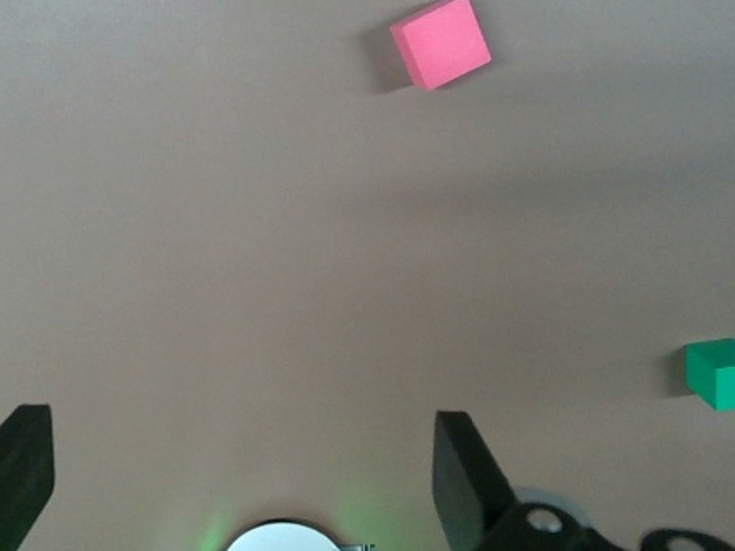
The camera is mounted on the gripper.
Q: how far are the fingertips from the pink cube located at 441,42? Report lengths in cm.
44.6 cm
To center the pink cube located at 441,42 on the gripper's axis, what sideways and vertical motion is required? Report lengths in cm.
right 14.0 cm, up 16.1 cm
